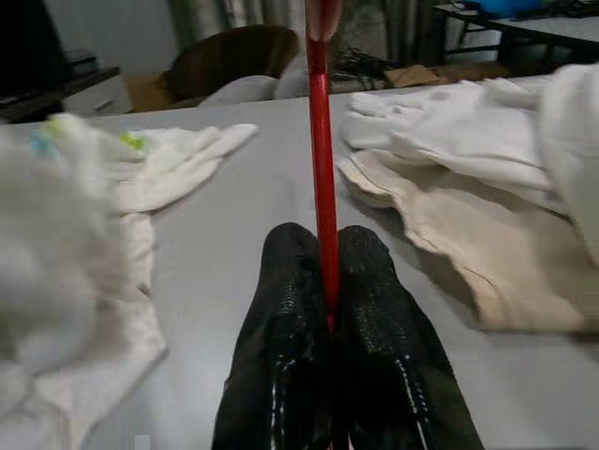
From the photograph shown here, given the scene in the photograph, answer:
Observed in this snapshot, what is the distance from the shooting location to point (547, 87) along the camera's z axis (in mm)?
263

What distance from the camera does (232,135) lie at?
1.656 ft

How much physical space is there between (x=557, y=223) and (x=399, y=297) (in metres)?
0.208

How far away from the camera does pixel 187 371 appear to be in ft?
0.677

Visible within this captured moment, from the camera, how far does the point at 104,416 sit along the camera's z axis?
0.610ft

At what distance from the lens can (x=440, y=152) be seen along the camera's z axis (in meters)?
0.269

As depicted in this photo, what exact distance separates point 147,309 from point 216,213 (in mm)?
128

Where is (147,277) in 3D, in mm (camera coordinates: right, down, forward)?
(-110, 42, 272)

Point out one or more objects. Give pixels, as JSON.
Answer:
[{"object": "bar", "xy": [320, 141]}]

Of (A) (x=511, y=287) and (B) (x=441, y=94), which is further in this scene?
(B) (x=441, y=94)

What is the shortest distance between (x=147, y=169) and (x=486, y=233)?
32.6cm

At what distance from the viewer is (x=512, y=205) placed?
0.246 m

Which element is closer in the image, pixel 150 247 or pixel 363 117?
pixel 150 247

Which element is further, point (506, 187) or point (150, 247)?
point (150, 247)

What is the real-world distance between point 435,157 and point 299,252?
225mm

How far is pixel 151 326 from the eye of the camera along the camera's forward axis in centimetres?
23.0

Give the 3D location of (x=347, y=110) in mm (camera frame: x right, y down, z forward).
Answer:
(73, -170, 587)

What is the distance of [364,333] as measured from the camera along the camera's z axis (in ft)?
0.198
